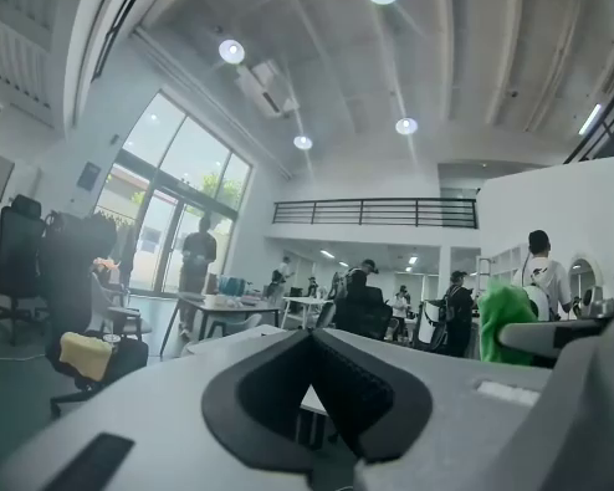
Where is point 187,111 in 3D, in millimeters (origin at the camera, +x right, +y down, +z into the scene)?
(-2893, -3163, 3439)

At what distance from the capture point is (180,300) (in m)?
1.606

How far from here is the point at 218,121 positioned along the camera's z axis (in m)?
4.040

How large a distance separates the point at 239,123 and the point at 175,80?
6.098ft

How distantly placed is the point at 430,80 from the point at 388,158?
2445mm

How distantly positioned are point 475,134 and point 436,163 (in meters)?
1.703

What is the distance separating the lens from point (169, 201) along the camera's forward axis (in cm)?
365.9

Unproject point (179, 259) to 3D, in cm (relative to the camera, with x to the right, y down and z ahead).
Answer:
(-298.8, 34.8, 396.4)

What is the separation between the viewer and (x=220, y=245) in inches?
195.76

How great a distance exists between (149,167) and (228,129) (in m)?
2.279

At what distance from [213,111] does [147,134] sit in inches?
67.43

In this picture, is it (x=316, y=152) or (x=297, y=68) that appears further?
(x=316, y=152)

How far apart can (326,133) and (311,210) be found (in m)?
2.538

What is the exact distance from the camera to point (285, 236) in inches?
229.24

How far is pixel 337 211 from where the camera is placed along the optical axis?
17.491ft

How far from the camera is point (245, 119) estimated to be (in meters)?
4.385

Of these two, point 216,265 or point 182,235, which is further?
point 216,265

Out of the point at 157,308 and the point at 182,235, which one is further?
the point at 182,235

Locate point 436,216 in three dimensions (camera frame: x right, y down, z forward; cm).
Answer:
(327.4, -69.3, 413.8)

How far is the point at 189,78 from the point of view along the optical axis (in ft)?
9.207

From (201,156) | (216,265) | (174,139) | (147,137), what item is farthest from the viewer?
(216,265)

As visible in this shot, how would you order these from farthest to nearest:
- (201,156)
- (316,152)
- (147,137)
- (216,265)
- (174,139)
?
(316,152) → (216,265) → (201,156) → (174,139) → (147,137)

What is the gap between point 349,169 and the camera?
5.469m
